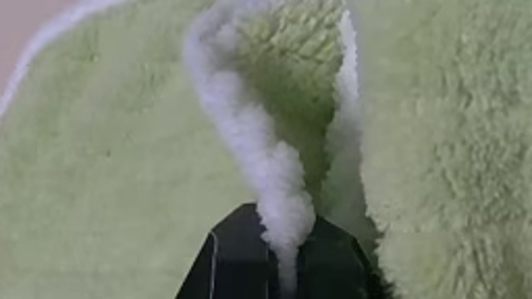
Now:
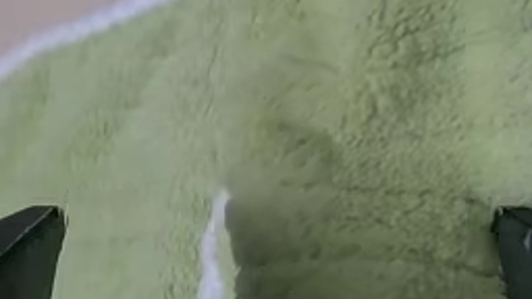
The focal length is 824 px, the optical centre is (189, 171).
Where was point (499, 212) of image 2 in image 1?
out of view
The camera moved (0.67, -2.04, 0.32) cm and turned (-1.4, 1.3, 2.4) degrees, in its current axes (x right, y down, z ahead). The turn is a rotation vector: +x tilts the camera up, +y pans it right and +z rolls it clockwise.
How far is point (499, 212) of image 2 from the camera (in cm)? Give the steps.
Same point in image 1: out of view, so can't triangulate
Depth ≈ 12.5 cm
